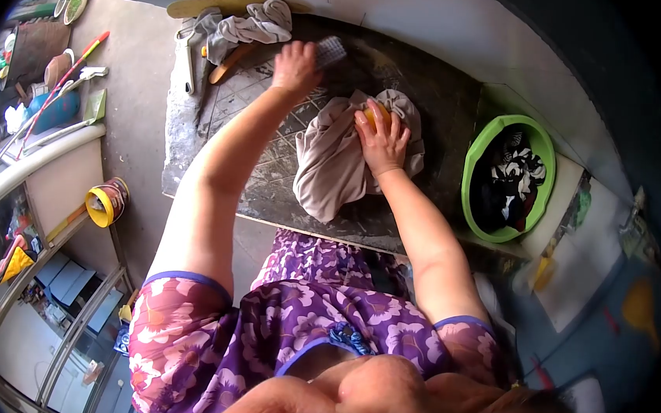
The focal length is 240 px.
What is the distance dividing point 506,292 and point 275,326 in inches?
36.67

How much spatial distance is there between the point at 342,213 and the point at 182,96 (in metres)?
0.475

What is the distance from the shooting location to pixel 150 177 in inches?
56.09

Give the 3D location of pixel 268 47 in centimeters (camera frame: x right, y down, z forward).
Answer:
(-13.0, -34.9, 42.7)

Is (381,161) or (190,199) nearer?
(190,199)

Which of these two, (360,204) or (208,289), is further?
(360,204)

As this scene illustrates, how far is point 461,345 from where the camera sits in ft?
0.601

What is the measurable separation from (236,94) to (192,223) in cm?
36.3

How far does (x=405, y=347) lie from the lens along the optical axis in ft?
0.655

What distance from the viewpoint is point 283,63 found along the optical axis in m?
0.383

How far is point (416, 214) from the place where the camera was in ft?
1.187

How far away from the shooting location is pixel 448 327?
0.210 metres

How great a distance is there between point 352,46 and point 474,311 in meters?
0.530

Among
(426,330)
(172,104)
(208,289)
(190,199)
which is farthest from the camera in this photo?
(172,104)

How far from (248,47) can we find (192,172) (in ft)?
1.127

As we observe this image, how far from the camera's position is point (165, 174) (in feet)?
1.683

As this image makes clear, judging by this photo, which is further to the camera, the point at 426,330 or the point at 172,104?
the point at 172,104

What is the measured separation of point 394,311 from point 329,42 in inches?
18.65

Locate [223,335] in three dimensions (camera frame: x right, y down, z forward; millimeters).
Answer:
(-88, 106, 164)

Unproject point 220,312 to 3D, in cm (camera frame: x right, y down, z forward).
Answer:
(-10.0, 9.7, 18.9)

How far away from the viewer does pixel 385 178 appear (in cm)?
45.2

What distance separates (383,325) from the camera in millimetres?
234

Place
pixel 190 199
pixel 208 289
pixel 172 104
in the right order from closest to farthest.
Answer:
pixel 208 289, pixel 190 199, pixel 172 104
